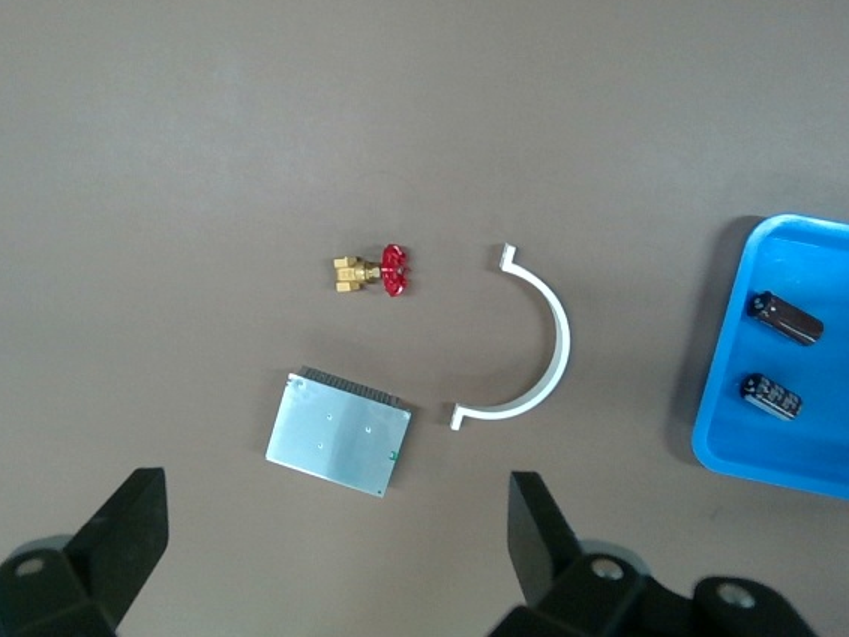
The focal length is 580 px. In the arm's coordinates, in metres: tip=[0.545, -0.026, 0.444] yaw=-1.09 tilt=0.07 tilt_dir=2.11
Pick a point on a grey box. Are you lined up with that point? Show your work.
Grey box: at (341, 427)
Where the gripper would land: (395, 303)
Gap right in the picture ≈ -0.057 m
Gap up in the picture ≈ -0.124 m
Picture right, in the arm's axes = (cos(yaw), sin(yaw)) = (cos(-1.09), sin(-1.09)) = (0.462, -0.887)
Picture up, in the arm's axes = (-sin(yaw), cos(yaw)) = (0.887, 0.462)
Move = gap right × picture right + gap up × picture up = -0.057 × (0.462, -0.887) + (-0.124) × (0.887, 0.462) = (-0.136, -0.007) m
Goal = tip + move = (0.545, -0.026) + (-0.136, -0.007) = (0.409, -0.033) m
Length of the move = √((-0.136)² + (-0.007)²) = 0.136 m
Lined up (within 0.02 m)? 0.136 ≥ 0.02, so no
